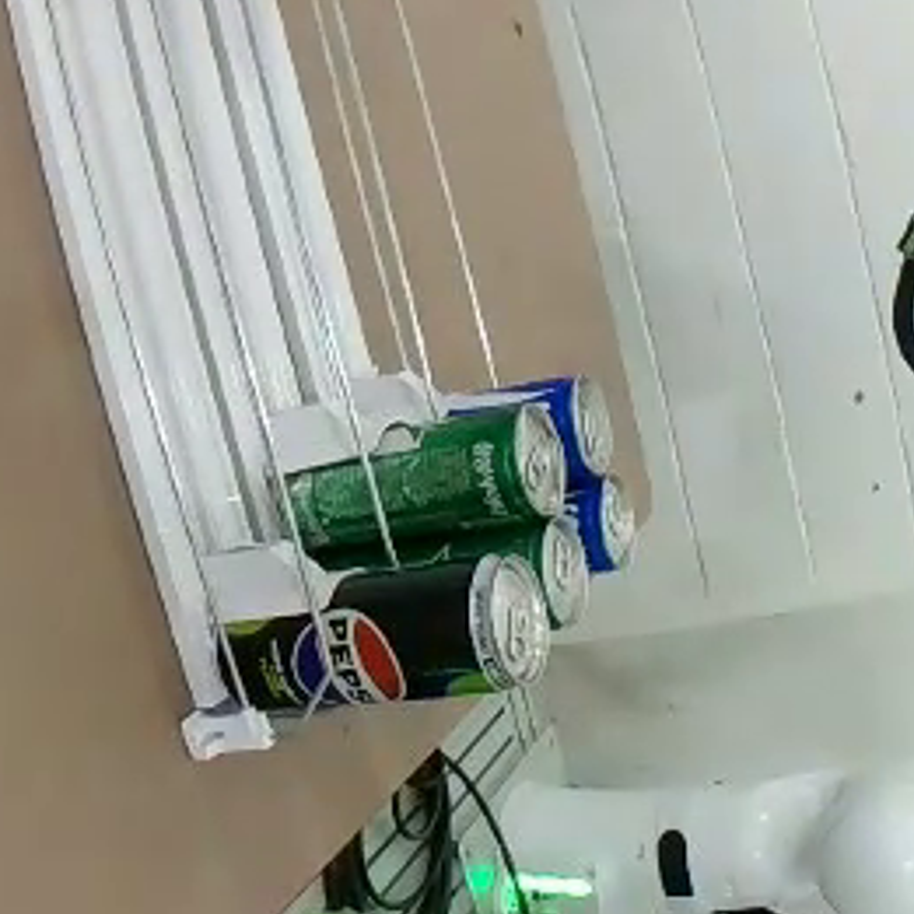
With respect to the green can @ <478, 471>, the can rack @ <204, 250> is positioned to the left in the frame.
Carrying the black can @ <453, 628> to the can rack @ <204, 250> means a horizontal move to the left in the frame.
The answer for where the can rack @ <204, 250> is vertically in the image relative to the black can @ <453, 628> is up.
